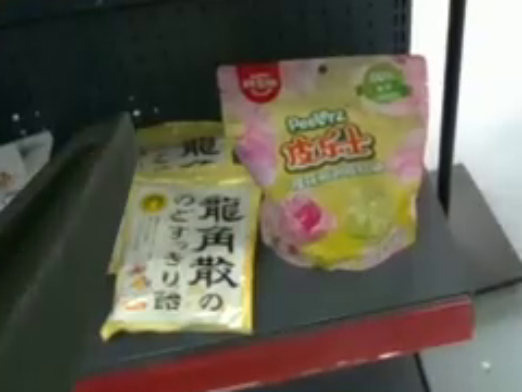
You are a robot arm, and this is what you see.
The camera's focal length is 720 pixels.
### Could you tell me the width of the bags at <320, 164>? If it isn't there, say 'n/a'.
16.1 cm

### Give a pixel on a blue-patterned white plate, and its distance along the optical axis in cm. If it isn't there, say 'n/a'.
n/a

